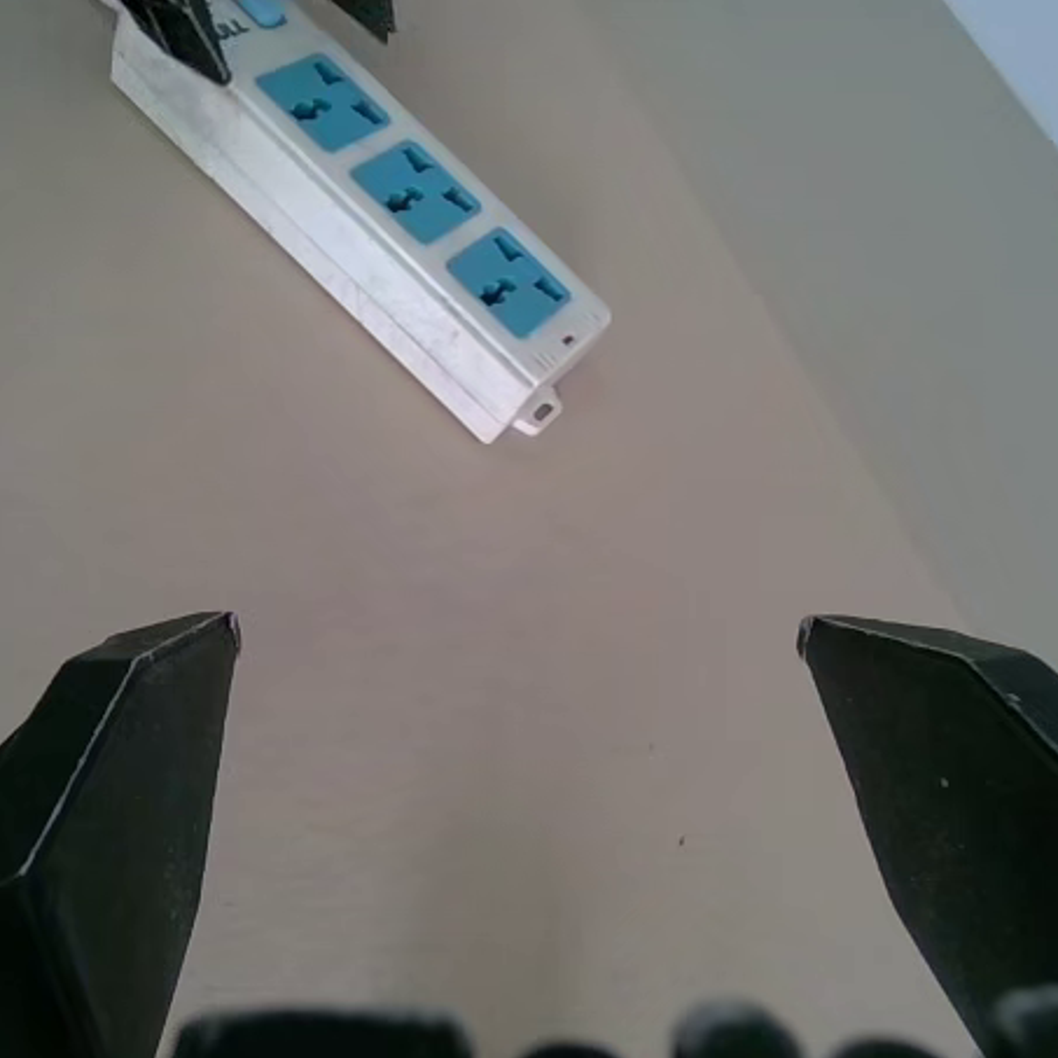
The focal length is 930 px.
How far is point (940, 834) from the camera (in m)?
0.08
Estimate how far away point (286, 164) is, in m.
0.28
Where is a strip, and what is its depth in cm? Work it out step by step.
Location: (381, 190)
Endpoints: (298, 257), (424, 129)
Span in pixels = √((424 − 298)² + (257 − 129)²) = 180 px
Actual span ≈ 5.9 cm
Distance from the camera = focal length × actual span ÷ span in pixels = 930 × 5.9 ÷ 180 = 30.5 cm
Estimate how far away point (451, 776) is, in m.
0.25
